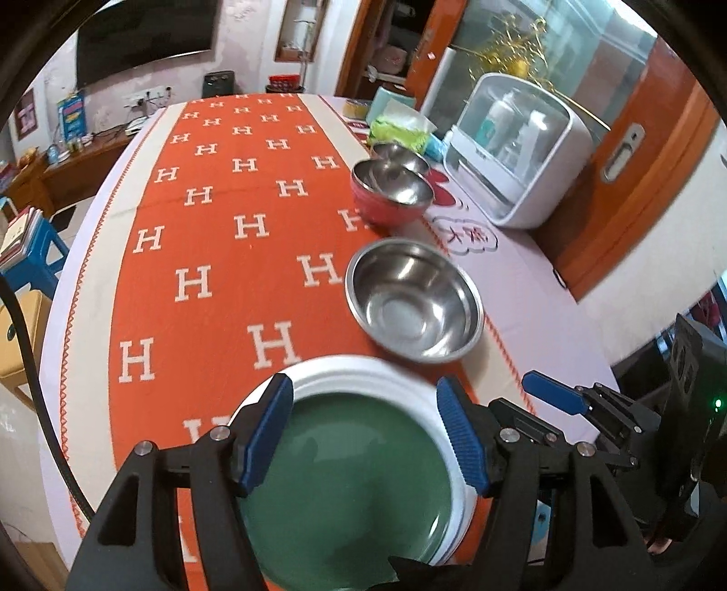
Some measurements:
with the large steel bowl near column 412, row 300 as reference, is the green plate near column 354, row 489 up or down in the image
Down
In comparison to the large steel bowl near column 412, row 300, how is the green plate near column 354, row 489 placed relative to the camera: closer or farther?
Closer
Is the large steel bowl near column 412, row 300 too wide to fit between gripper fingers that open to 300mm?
No
